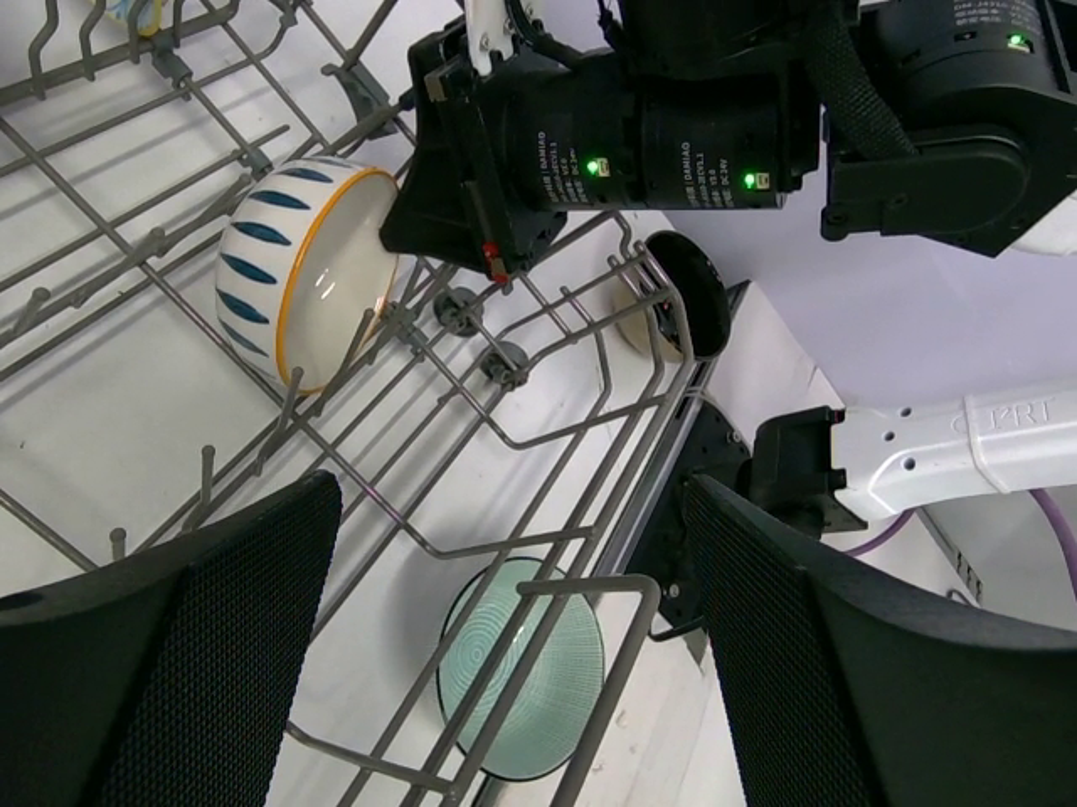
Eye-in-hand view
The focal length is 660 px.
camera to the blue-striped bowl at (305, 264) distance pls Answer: 28.0 cm
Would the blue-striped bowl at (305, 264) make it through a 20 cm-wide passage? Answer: yes
